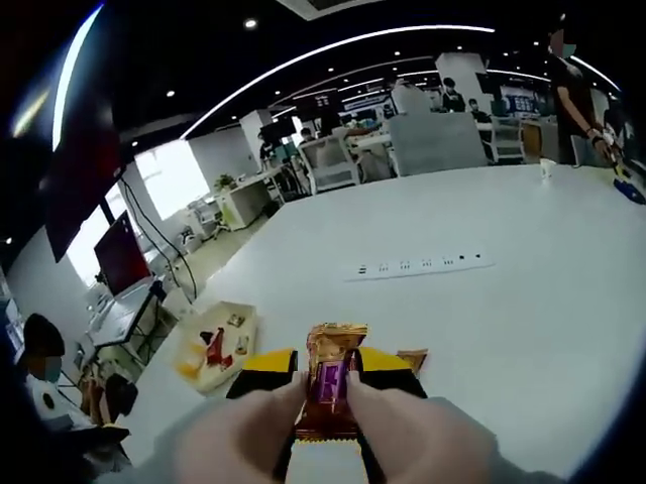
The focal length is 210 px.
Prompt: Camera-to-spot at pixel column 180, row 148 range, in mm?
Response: roughly 3951 millimeters

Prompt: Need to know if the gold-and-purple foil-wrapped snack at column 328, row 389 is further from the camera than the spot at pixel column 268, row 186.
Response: no

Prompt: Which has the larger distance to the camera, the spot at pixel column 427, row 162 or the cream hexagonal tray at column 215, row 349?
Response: the spot at pixel column 427, row 162

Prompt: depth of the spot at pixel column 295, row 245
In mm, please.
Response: roughly 618 millimeters

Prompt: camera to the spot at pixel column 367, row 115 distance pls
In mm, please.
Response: roughly 5238 millimeters

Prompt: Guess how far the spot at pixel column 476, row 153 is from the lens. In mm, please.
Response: roughly 718 millimeters

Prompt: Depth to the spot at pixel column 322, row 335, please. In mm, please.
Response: roughly 120 millimeters

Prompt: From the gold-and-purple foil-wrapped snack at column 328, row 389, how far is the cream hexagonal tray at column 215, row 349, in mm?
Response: roughly 325 millimeters

